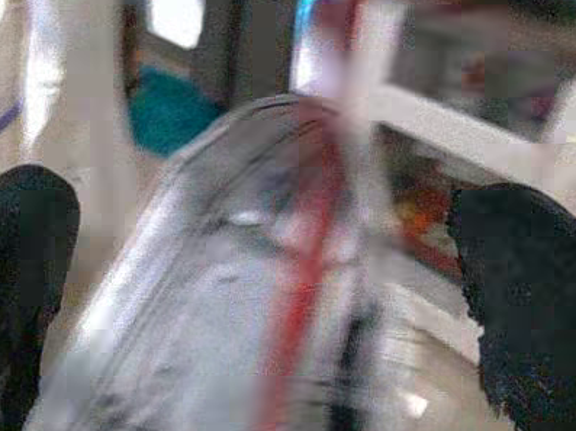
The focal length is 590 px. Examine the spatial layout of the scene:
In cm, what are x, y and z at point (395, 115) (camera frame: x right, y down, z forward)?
(16.2, -15.4, 90.1)

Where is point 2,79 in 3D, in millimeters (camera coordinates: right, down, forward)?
(-162, -77, 312)

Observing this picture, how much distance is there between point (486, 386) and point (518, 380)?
0.46 inches

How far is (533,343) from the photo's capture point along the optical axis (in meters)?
0.080

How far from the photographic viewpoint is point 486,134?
0.831 meters

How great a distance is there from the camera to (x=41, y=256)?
3.17 inches

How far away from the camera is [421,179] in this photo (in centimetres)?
99.0

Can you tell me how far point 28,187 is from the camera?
85mm

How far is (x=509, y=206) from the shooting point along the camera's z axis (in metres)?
0.091

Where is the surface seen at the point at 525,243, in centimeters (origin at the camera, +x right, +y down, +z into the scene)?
(3.3, 0.4, 8.6)

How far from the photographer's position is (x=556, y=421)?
0.075m

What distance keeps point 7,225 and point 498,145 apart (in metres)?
0.824

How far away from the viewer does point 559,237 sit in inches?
3.24

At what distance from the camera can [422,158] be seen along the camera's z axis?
0.976 metres
